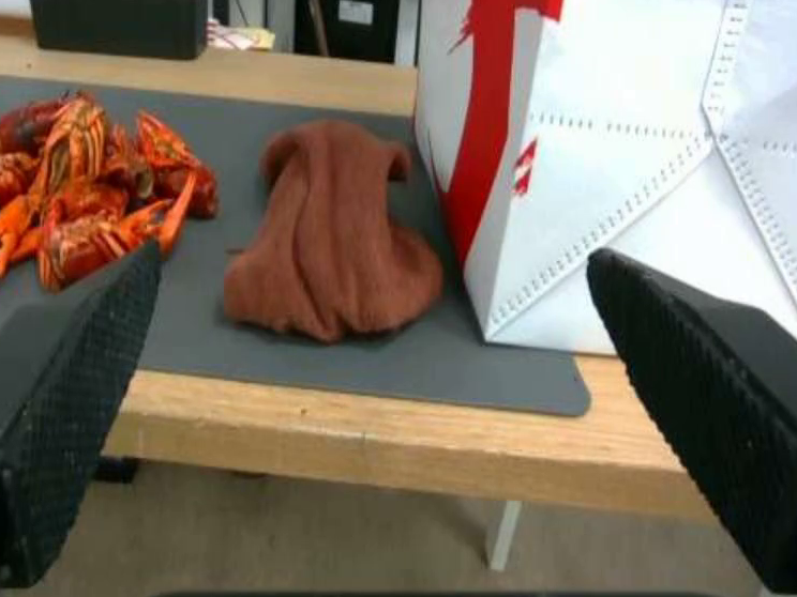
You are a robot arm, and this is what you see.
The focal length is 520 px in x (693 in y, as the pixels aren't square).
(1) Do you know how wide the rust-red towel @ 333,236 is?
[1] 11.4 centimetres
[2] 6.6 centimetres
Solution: 1
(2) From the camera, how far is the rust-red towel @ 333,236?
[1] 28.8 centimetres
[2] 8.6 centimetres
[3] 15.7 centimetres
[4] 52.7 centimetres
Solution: 1
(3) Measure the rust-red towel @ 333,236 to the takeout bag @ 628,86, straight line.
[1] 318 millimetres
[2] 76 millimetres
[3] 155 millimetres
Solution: 3
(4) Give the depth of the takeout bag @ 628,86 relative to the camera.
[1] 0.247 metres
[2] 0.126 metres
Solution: 1
